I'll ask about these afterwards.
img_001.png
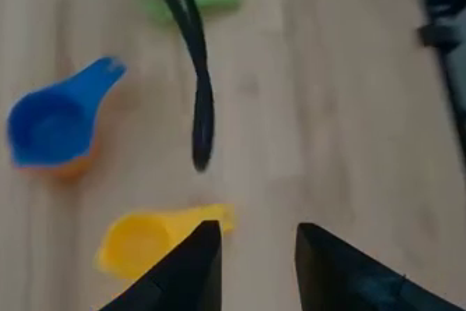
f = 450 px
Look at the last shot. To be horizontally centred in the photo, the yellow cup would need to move right.
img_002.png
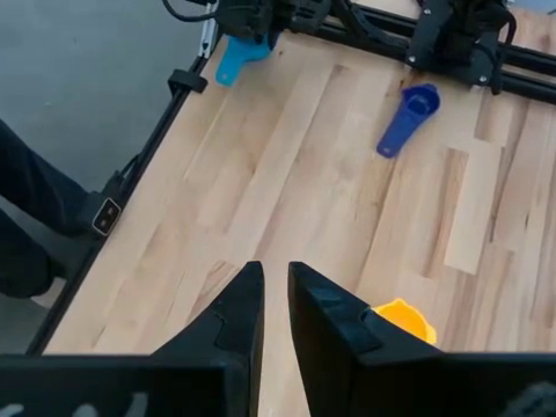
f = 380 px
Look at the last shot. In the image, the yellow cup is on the right.
